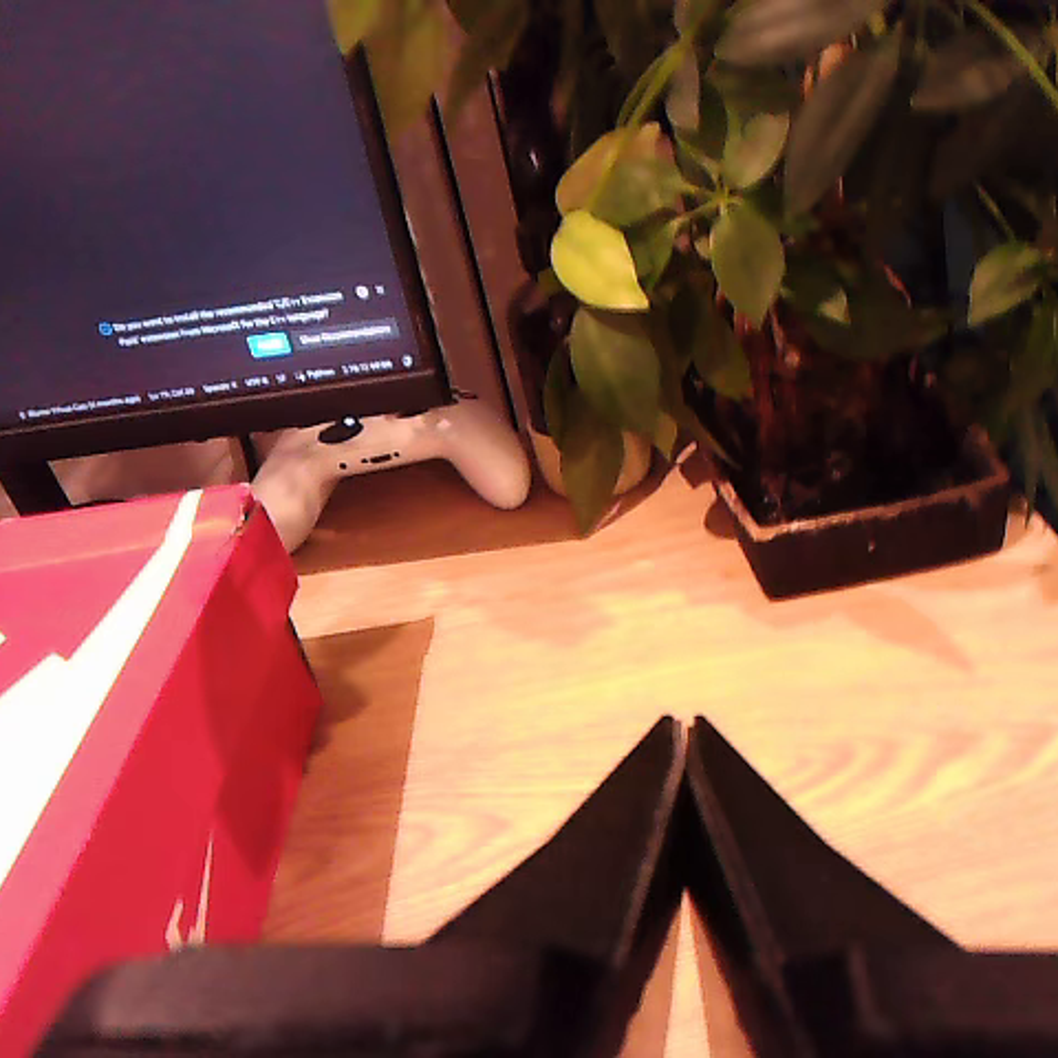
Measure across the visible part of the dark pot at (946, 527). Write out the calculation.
Real size ≈ 12.1 cm
Edges: (736, 531), (1007, 496)
Size in the image = sqrt((1007 - 736)^2 + (531 - 496)^2) = 273 px
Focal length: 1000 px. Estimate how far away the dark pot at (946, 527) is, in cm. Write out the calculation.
Depth = focal length * real size / size in the image = 1000 * 12.1 / 273 = 44.3 cm
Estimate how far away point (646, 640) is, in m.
0.45
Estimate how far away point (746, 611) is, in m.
0.46
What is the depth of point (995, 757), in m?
0.37
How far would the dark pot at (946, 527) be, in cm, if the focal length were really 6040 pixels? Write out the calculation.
Depth = focal length * real size / size in the image = 6040 * 12.1 / 273 = 267.7 cm
